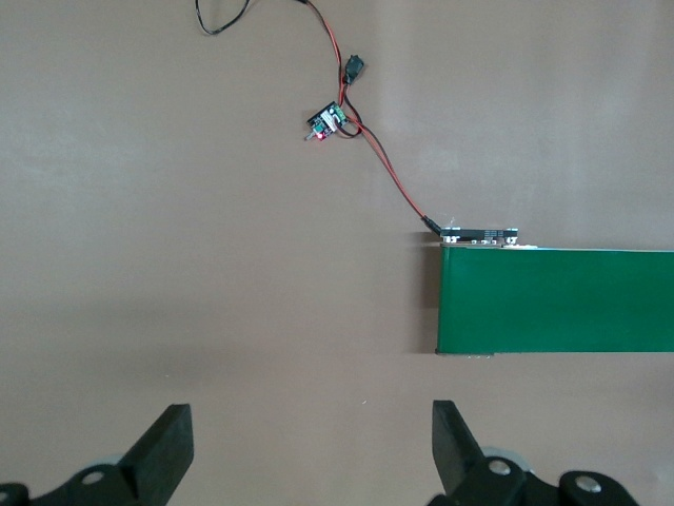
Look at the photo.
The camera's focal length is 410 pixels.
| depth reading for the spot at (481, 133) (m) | 0.614 |
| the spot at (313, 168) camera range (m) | 0.602 |
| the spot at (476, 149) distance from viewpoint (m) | 0.616 |
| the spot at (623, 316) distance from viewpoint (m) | 0.585 |
